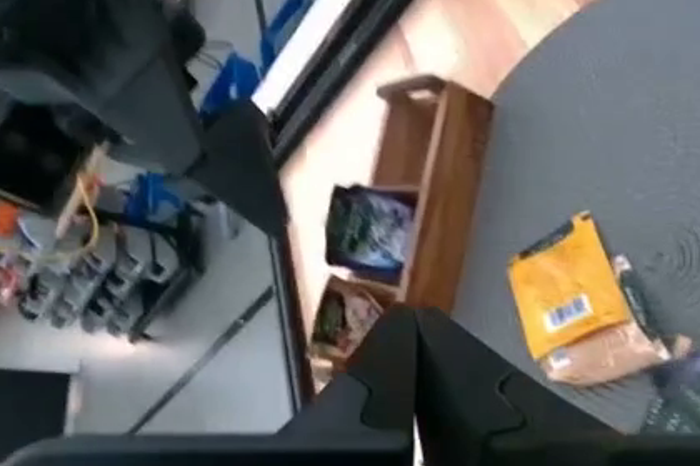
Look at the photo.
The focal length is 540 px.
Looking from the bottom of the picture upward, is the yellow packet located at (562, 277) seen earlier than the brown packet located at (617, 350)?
No.

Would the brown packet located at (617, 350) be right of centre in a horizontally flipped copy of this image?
No.

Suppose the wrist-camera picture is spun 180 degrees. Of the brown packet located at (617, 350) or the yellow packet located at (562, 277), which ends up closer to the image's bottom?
The yellow packet.

